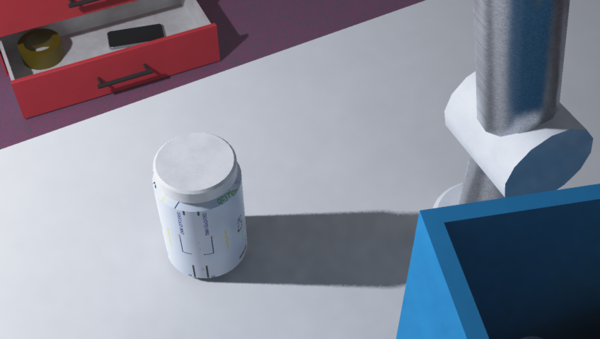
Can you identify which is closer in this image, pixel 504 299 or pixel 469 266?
pixel 469 266

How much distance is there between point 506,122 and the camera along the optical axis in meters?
0.554

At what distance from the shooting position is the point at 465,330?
40.5 centimetres

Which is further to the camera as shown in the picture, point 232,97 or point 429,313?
point 232,97

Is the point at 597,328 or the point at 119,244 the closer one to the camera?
the point at 597,328

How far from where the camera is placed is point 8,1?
6.070ft

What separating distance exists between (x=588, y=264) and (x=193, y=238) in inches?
11.92

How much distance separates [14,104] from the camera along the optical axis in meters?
1.937

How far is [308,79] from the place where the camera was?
86.3 centimetres

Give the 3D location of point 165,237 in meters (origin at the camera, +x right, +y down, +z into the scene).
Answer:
(-0.115, 0.058, 0.669)

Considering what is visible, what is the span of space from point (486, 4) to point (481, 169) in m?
0.171

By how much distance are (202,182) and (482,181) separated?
22.1cm

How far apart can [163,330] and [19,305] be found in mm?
129

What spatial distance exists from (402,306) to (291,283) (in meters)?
0.172

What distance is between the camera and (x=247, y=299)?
676 mm

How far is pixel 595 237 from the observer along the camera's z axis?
495 millimetres

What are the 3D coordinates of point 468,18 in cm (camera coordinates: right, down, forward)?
(20.1, -18.1, 93.6)

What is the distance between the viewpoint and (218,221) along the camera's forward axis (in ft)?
2.068

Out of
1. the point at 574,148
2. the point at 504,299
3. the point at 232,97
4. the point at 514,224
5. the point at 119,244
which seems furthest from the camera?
the point at 232,97

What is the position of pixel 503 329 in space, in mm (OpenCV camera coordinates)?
(147, 116, 565)

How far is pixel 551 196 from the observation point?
0.464m

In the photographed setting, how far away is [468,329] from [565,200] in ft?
0.362

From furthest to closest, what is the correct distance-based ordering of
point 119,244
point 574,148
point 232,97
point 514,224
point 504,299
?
point 232,97 > point 119,244 > point 574,148 > point 504,299 > point 514,224
